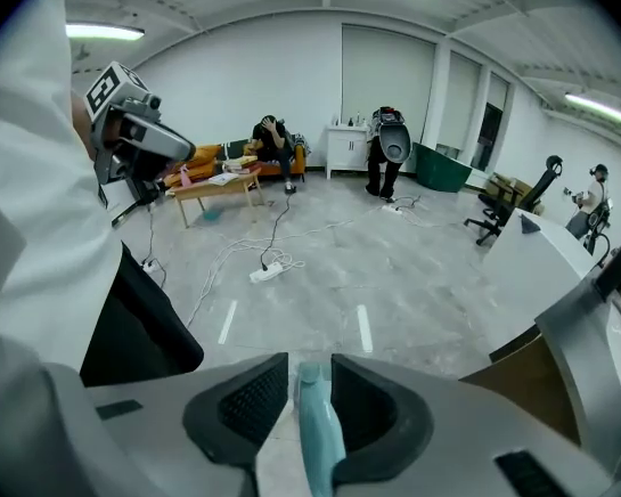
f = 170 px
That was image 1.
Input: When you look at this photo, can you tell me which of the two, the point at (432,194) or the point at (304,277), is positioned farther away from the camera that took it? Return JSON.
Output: {"answer": "point at (432,194)"}
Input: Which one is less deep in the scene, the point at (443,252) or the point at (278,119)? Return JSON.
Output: {"answer": "point at (443,252)"}
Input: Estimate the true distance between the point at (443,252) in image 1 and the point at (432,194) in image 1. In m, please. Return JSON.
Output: {"answer_m": 1.55}
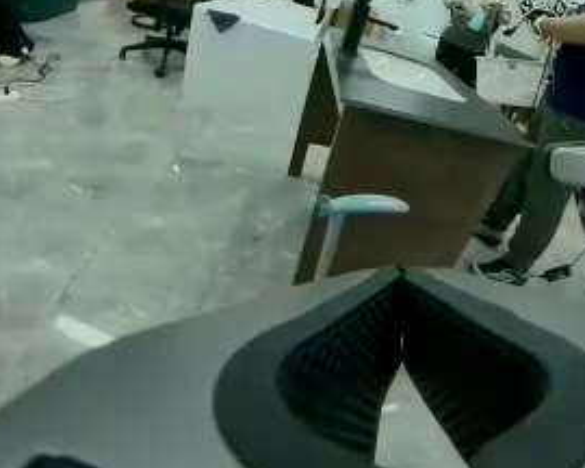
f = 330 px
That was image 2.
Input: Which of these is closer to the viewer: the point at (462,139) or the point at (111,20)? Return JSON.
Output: {"answer": "point at (462,139)"}
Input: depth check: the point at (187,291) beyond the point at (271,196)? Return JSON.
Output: {"answer": false}
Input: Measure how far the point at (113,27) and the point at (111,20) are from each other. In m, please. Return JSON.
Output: {"answer_m": 0.25}
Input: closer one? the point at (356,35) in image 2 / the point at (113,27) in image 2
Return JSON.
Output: {"answer": "point at (356,35) in image 2"}
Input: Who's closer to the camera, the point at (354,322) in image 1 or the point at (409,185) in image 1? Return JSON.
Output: {"answer": "point at (354,322) in image 1"}
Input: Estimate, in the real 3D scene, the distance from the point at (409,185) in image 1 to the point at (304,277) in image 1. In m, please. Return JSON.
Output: {"answer_m": 2.51}
